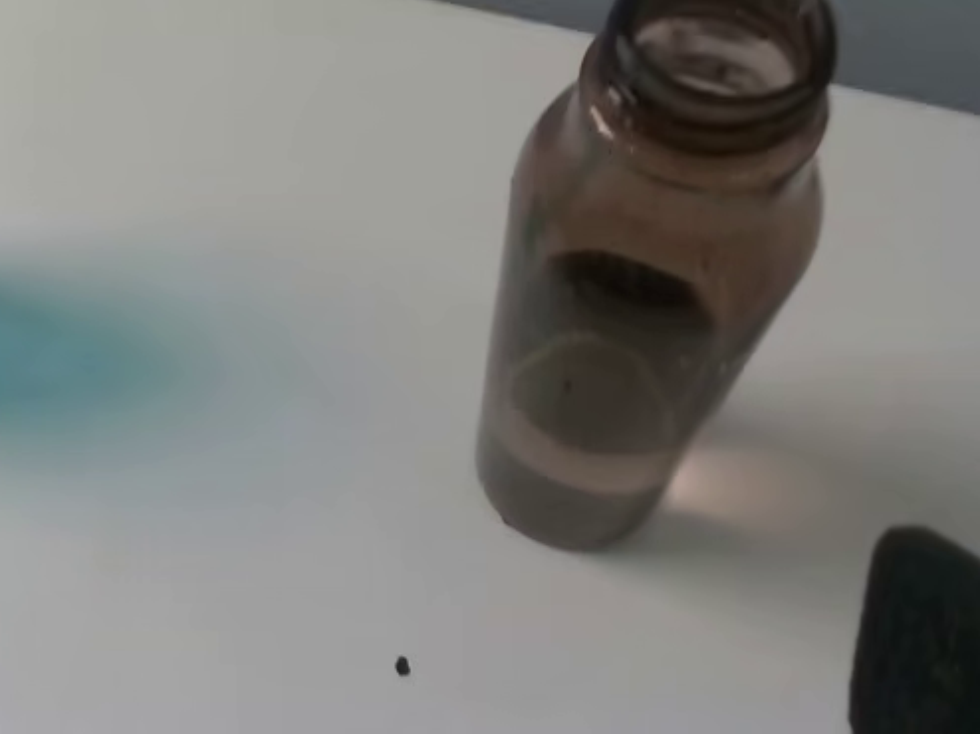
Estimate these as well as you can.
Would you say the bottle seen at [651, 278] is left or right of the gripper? Right
